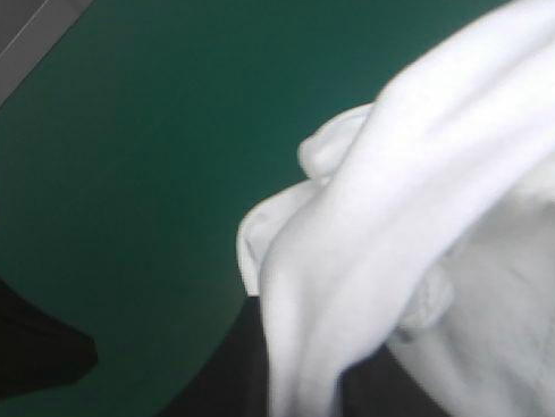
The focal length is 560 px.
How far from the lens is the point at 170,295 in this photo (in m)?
0.376

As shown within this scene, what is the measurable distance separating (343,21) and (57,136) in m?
0.271

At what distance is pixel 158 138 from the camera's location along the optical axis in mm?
439

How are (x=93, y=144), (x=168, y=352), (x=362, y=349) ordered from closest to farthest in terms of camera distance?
(x=362, y=349) → (x=168, y=352) → (x=93, y=144)

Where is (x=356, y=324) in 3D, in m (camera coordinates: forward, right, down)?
(0.103, 0.015, 0.021)

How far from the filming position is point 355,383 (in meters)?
0.085

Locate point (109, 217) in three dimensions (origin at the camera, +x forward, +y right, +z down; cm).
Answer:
(43.1, -12.7, 0.7)

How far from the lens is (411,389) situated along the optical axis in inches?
3.29

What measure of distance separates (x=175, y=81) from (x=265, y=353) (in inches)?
15.34

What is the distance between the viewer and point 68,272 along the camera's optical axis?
0.429m

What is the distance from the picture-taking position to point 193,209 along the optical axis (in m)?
0.394

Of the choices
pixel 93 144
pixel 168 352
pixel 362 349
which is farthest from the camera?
pixel 93 144

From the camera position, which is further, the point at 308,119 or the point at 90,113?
the point at 90,113

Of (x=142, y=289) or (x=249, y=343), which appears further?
(x=142, y=289)

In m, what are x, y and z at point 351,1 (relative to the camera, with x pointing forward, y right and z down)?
(0.397, 0.053, -0.148)

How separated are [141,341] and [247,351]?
0.971 feet

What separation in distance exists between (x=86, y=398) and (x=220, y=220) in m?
0.143

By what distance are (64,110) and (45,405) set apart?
0.252 meters

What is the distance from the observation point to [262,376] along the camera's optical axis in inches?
3.49

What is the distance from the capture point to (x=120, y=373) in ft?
1.216

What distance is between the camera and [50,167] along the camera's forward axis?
0.488m

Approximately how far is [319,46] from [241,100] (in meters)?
0.069

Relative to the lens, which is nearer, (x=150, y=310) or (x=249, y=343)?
(x=249, y=343)
